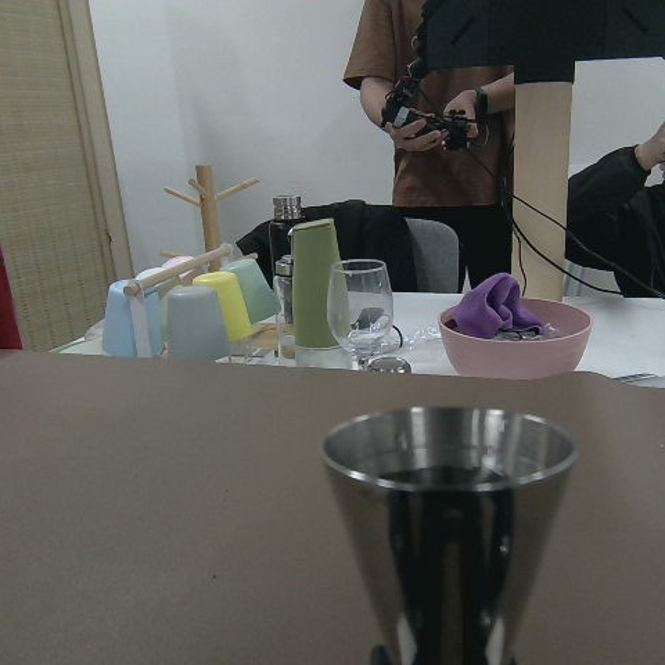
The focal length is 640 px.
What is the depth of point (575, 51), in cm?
106.2
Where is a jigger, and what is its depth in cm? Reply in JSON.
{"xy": [448, 492], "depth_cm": 16.9}
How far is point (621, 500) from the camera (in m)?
0.424
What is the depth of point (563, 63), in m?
1.072
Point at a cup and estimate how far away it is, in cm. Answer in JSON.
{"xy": [196, 326], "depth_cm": 76.0}
